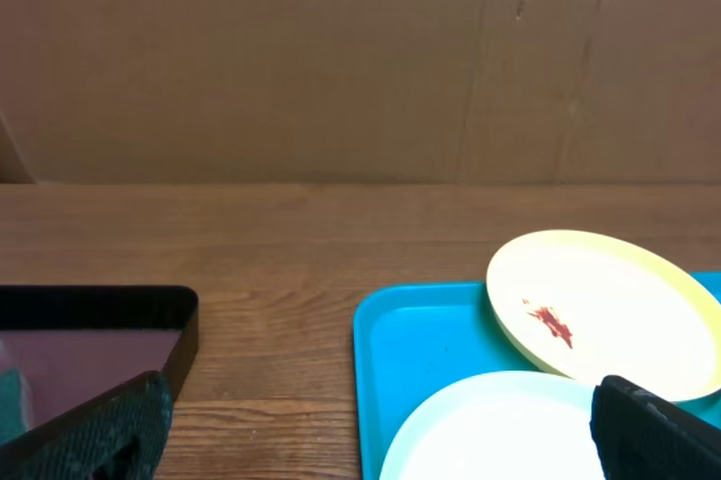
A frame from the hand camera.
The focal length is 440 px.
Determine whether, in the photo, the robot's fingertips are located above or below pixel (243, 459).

Above.

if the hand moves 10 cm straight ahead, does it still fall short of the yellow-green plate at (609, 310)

Yes.

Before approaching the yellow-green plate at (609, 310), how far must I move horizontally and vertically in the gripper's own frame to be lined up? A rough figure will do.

Right: 19 cm; down: 14 cm.

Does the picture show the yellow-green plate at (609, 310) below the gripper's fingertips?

No.

